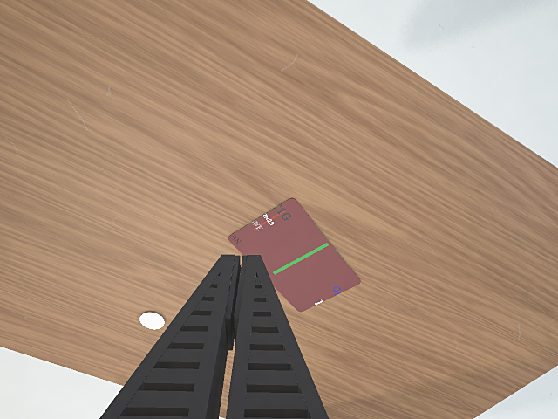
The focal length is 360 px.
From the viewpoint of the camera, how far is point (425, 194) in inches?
8.63

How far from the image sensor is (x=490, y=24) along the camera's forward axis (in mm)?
171

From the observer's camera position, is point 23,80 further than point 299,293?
No

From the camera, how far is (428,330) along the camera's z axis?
11.10 inches

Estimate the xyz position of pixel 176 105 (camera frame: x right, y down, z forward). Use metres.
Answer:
(-0.055, -0.056, 0.194)

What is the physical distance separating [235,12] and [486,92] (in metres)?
0.134

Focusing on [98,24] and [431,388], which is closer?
[98,24]

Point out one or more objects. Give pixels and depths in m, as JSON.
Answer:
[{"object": "coin", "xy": [152, 319], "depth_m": 0.280}, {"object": "card", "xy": [296, 256], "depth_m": 0.245}]

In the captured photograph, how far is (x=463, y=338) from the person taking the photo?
286 mm

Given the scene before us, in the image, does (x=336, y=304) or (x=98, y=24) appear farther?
(x=336, y=304)

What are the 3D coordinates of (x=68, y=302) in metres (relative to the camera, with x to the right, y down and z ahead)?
(-0.160, 0.071, 0.275)

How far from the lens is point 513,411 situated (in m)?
0.337

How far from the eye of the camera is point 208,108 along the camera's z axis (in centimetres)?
19.5

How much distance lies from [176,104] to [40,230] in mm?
134

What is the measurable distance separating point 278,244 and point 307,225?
0.080 ft

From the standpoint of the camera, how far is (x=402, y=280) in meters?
0.256

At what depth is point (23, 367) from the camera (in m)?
0.318

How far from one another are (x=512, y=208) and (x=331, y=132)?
12.5 centimetres
